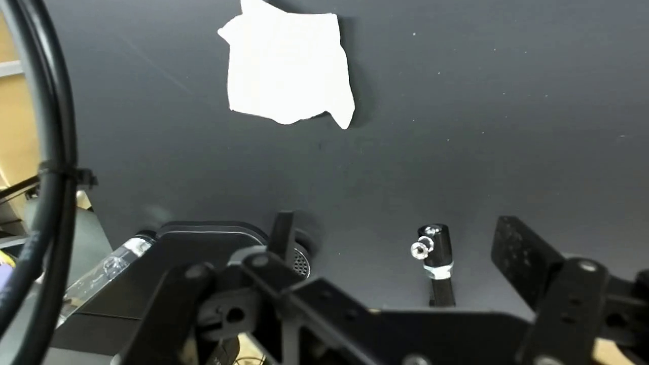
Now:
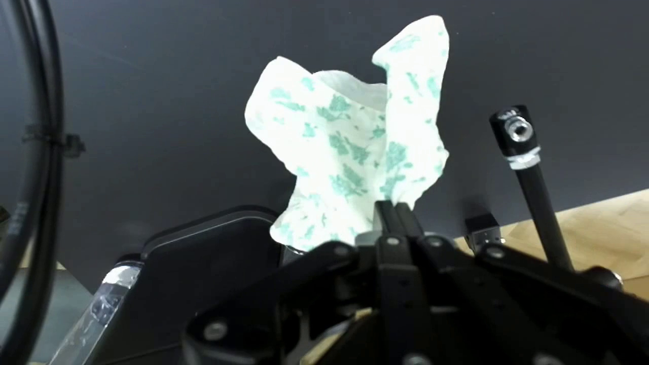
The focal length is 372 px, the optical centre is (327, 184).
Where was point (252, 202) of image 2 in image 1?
[252, 221]
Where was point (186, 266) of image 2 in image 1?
[181, 256]
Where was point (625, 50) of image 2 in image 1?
[604, 197]
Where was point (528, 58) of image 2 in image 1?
[510, 178]
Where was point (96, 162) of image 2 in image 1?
[144, 153]
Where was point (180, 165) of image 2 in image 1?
[203, 174]
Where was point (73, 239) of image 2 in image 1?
[112, 204]
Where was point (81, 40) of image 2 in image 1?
[158, 65]
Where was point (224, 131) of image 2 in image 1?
[243, 160]
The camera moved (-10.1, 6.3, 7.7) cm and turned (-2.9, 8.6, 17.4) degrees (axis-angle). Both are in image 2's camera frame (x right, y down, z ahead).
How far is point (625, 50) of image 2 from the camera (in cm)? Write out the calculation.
In image 1: (604, 197)
Lens distortion: small
Corrected for the turn = (604, 197) rotated by (2.9, -8.6, -17.4) degrees = (517, 110)
Parallax in x = 517 − 625 = -108 px
Pixels from centre = 517 − 327 = 190 px
Depth = (focal length × move right − pixels from centre × move ahead) ÷ parallax = (372 × (-10.1) − 190 × 7.7) ÷ (-108) = (-3757.2 − 1463) ÷ (-108) = -5220.2 ÷ (-108) = 48.3 cm
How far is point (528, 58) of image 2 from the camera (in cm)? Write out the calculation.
In image 1: (510, 178)
Lens distortion: small
Corrected for the turn = (510, 178) rotated by (2.9, -8.6, -17.4) degrees = (434, 117)
Parallax in x = 434 − 528 = -94 px
Pixels from centre = 434 − 327 = 107 px
Depth = (focal length × move right − pixels from centre × move ahead) ÷ parallax = (372 × (-10.1) − 107 × 7.7) ÷ (-94) = (-3757.2 − 823.9) ÷ (-94) = -4581.1 ÷ (-94) = 48.7 cm
